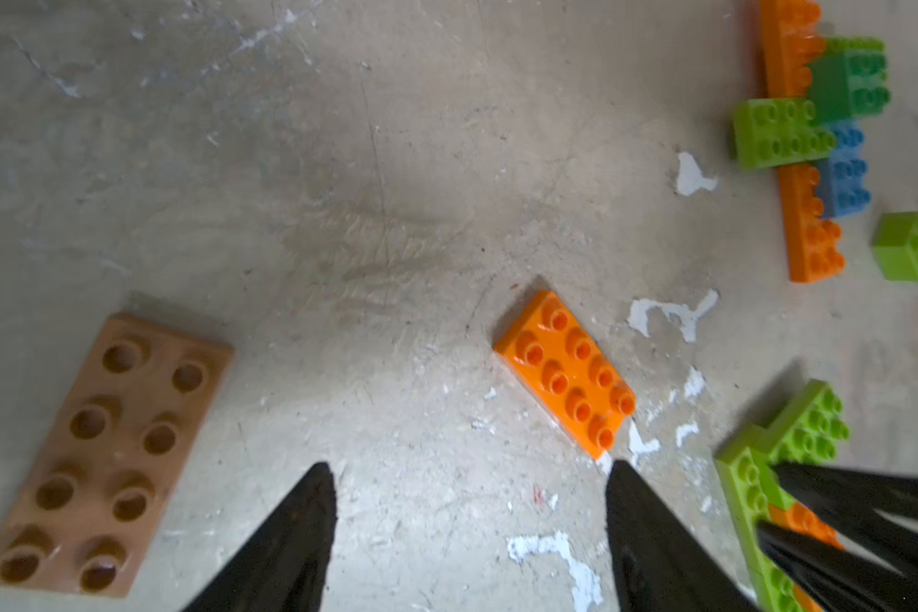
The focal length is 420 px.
- The small lime square stays put while the brown plate at pixel (106, 457) is moved to it. Is that move closer to the camera or farther from the camera?
- Farther.
- Assuming the small lime square stays put, should the brown plate at pixel (106, 457) be carried down or up in the picture to reach it?
- Up.
- Determine whether the gripper fingers lie to the left or right of the brown plate at pixel (106, 457) in image coordinates.
- Right.
- Does the brown plate at pixel (106, 457) appear to the left or to the right of the small lime square in the frame?
- Left.
